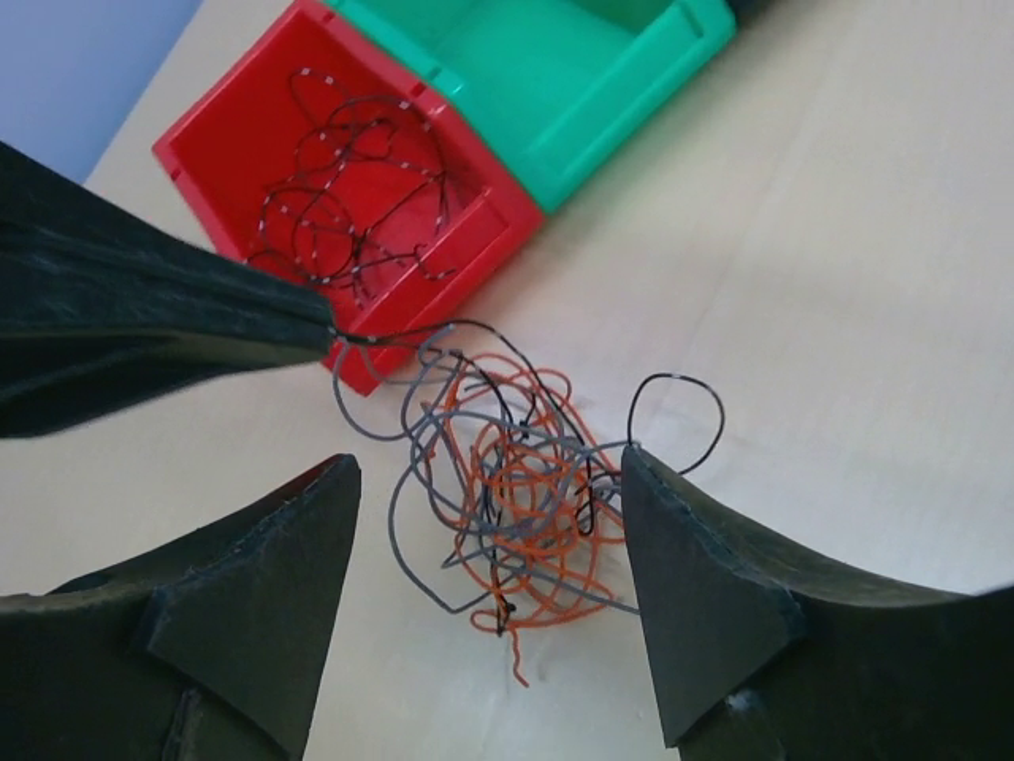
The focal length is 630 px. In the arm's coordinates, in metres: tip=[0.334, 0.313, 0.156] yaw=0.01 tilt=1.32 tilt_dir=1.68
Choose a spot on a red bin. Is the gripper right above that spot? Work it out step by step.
Red bin: at (203, 140)
Going straight down, the gripper lands at: (612, 549)
Error right in the image ≈ -0.189 m
Error up in the image ≈ 0.219 m
Image right, in the arm's axes = (cos(yaw), sin(yaw)) = (cos(0.01), sin(0.01)) = (1.000, 0.010)
Image up, in the arm's axes = (-sin(yaw), cos(yaw)) = (-0.010, 1.000)
Move = error right * image right + error up * image up = -0.189 * (1.000, 0.010) + 0.219 * (-0.010, 1.000) = (-0.191, 0.217) m
Target = tip + move = (0.334, 0.313) + (-0.191, 0.217) = (0.143, 0.530) m
Distance to move = sqrt((-0.191)^2 + 0.217^2) = 0.289 m
Lined up (within 0.02 m)? 0.289 >= 0.02, so no
